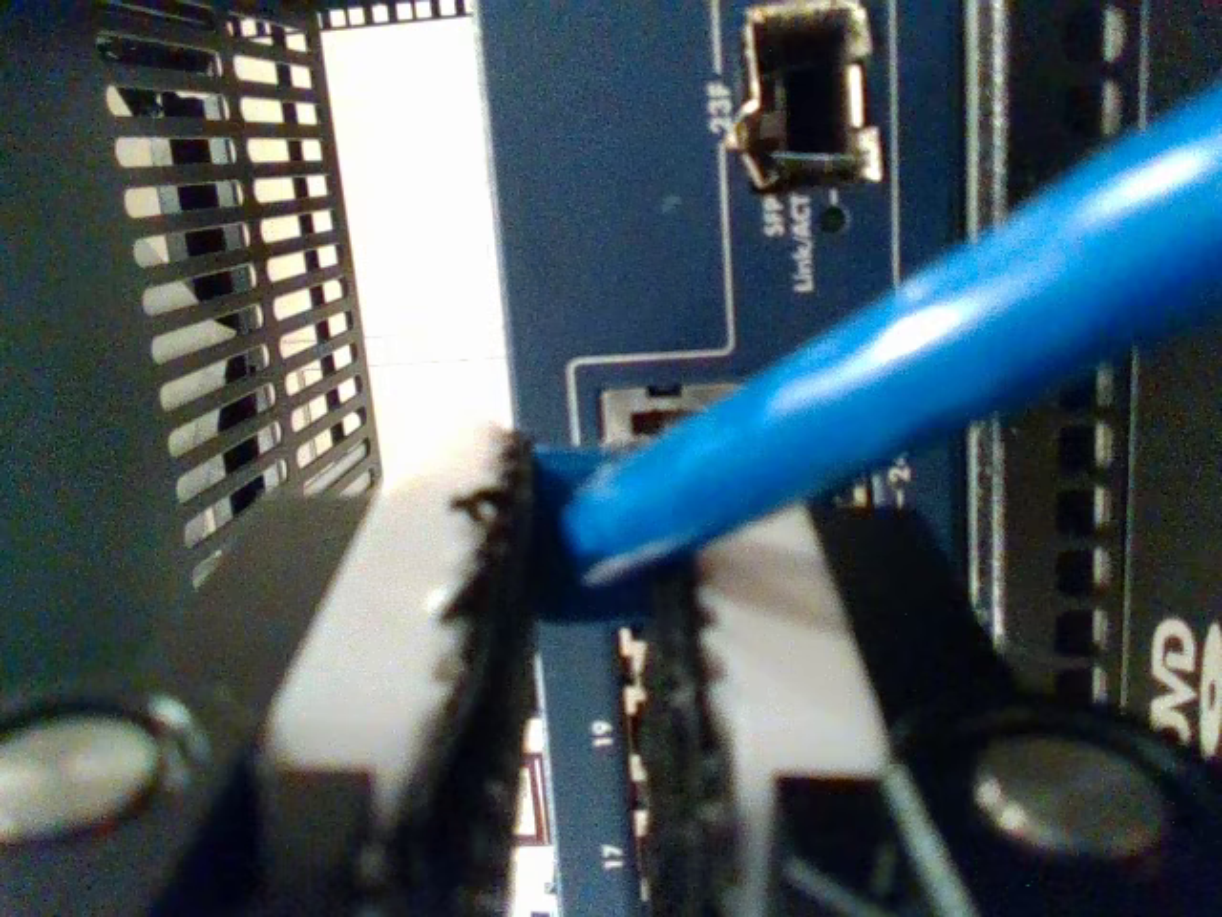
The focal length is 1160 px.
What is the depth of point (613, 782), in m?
0.131
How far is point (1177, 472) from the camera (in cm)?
10.5
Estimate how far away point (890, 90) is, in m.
0.110
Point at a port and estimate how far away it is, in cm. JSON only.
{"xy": [799, 132], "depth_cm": 11.1}
